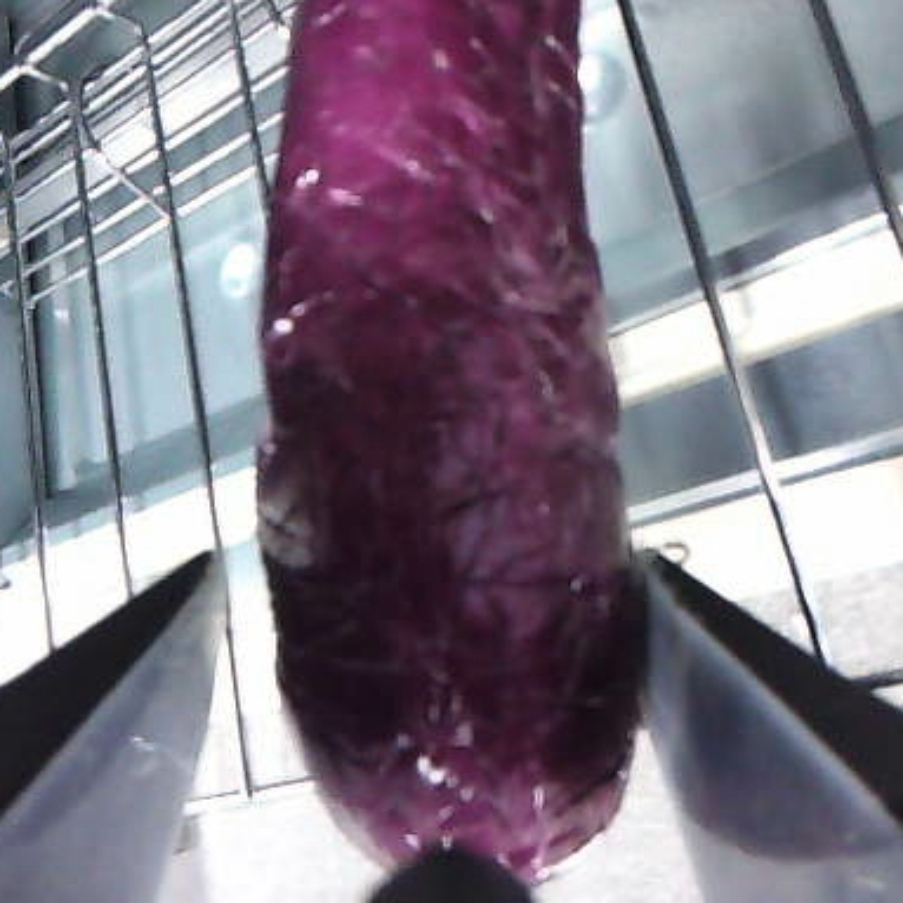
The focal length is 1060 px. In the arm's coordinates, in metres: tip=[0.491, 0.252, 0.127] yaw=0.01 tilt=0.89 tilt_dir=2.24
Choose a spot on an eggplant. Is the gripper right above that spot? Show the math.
Eggplant: at (444, 399)
Spot straight below the gripper: (444, 627)
Error right in the picture ≈ 0.012 m
Error up in the picture ≈ 0.021 m
Picture right, in the arm's axes = (cos(yaw), sin(yaw)) = (cos(0.01), sin(0.01)) = (1.000, 0.010)
Picture up, in the arm's axes = (-sin(yaw), cos(yaw)) = (-0.010, 1.000)
Move = error right * picture right + error up * picture up = 0.012 * (1.000, 0.010) + 0.021 * (-0.010, 1.000) = (0.012, 0.021) m
Target = tip + move = (0.491, 0.252) + (0.012, 0.021) = (0.503, 0.273) m
Length of the move = sqrt(0.012^2 + 0.021^2) = 0.024 m
Lined up (within 0.02 m)? 0.024 >= 0.02, so no
